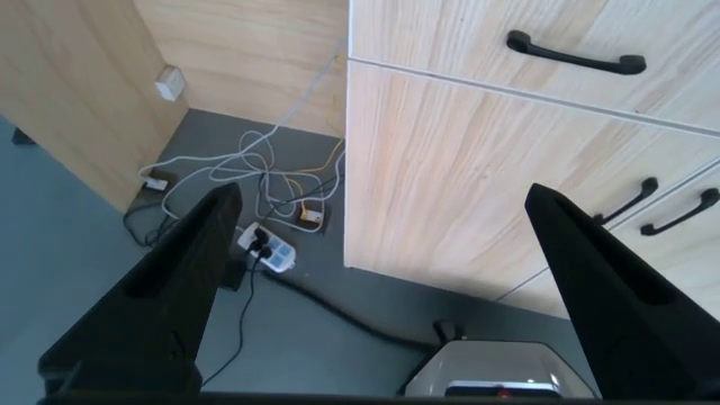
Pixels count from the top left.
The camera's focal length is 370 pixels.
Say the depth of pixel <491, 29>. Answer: 0.358 metres.
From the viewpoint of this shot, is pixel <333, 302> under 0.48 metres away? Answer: No.
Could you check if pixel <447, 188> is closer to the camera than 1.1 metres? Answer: Yes.
